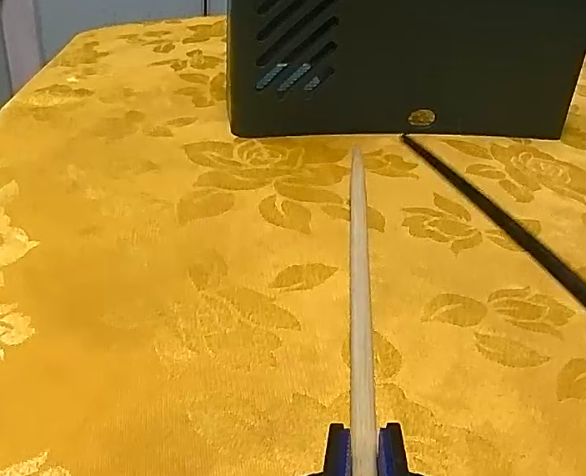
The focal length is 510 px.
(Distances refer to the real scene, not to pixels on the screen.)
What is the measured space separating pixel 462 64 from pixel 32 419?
0.261 m

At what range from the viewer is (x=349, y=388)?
143mm

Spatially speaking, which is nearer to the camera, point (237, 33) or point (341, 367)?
point (341, 367)

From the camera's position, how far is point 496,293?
7.00 inches

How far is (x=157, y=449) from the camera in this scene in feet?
0.410

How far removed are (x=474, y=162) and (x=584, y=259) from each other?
8.7 cm

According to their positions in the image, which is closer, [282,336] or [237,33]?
[282,336]

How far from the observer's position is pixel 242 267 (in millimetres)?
187

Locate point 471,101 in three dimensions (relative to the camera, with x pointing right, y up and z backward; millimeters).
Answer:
(100, 82, -280)

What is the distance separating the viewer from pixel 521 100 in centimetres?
28.2

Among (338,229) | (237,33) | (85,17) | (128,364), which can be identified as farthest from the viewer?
(85,17)

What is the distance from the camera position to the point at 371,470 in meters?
0.119

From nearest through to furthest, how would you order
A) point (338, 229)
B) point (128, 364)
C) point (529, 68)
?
point (128, 364)
point (338, 229)
point (529, 68)

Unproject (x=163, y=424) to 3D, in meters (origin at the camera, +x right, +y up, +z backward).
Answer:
(-0.037, -0.050, -0.131)

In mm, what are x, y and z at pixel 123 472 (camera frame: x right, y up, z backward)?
(-46, -59, -119)

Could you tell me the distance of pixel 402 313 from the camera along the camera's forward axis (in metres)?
0.168

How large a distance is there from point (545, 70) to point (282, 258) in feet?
0.671

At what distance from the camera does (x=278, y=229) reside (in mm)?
205

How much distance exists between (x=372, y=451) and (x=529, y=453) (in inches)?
1.81

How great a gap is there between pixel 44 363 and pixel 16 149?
17.6cm

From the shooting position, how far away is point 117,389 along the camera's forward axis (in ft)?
0.462

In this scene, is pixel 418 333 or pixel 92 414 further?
pixel 418 333

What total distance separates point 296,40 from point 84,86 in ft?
0.629
